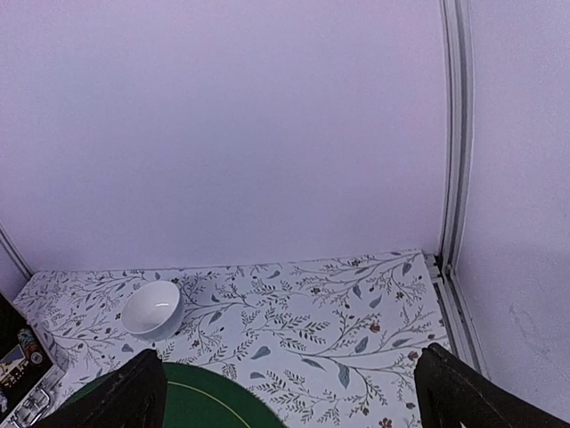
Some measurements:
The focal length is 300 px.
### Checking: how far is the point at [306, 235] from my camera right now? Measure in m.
about 0.541m

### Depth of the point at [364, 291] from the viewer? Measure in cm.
about 48.0cm

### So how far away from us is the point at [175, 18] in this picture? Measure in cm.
about 35.3cm

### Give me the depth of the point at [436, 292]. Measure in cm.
about 45.6cm

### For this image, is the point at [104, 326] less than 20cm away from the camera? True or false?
false

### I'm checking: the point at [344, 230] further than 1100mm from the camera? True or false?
false

